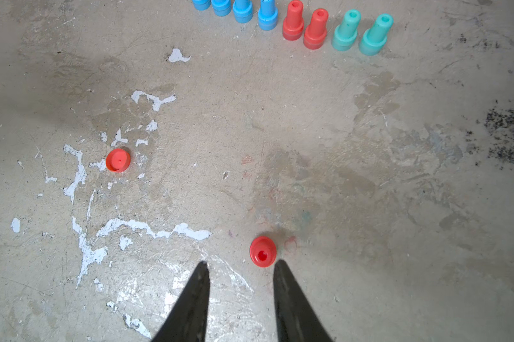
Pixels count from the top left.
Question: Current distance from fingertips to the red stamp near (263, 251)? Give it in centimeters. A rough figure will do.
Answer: About 10 centimeters from the red stamp near (263, 251).

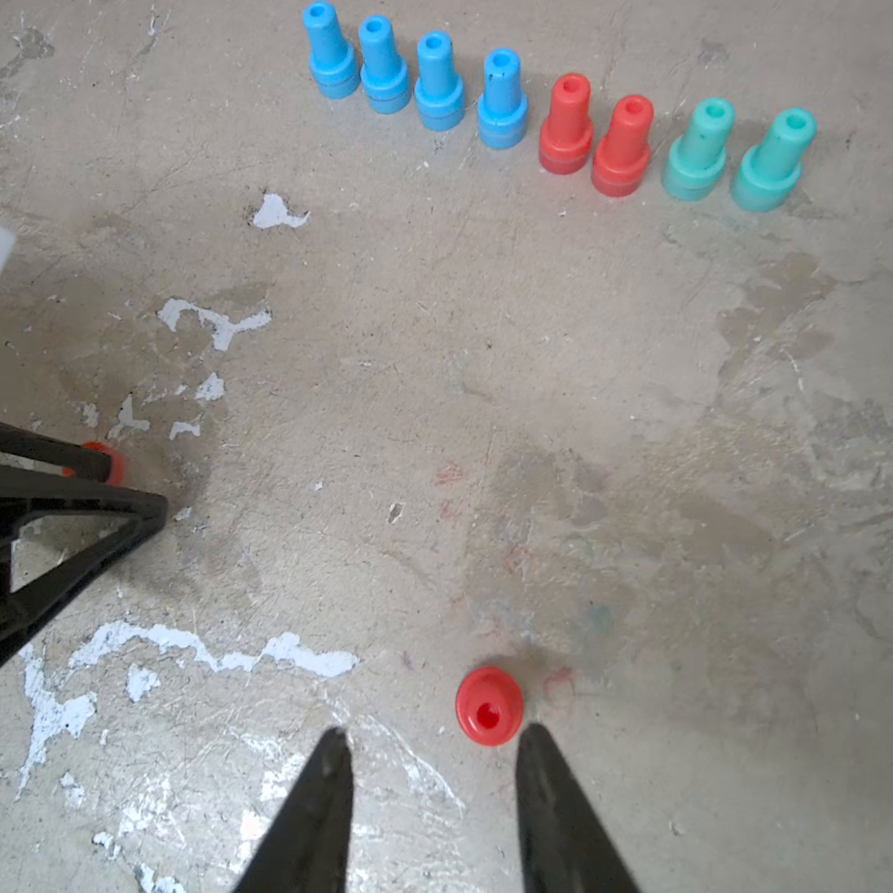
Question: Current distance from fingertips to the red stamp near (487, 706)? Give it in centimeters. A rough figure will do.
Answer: About 11 centimeters from the red stamp near (487, 706).

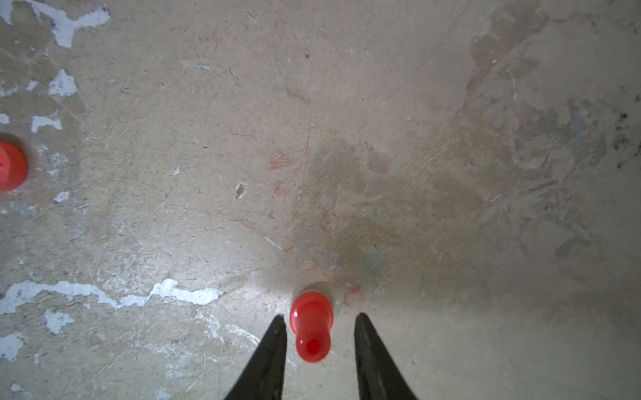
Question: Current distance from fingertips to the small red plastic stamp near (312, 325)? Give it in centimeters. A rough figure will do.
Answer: About 2 centimeters from the small red plastic stamp near (312, 325).

